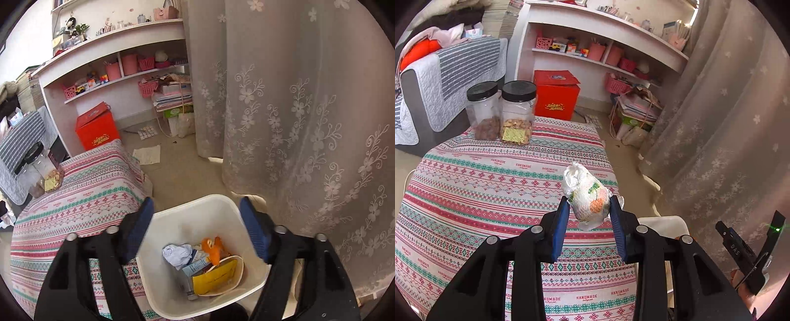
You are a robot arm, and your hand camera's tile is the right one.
Measured in 3D, the distance from the patterned counter at (481, 188) to the crumpled printed tissue wad at (586, 197) is 0.301 metres.
Measured in 3D, the distance from the spot at pixel (588, 115) to the spot at pixel (594, 273) is 1.107 metres.
Measured in 3D, the distance from the spot at pixel (494, 70) to the spot at pixel (615, 278) is 1.098 metres.
Measured in 3D, the distance from the spot at pixel (692, 108) to the spot at pixel (633, 269) is 0.674 metres.
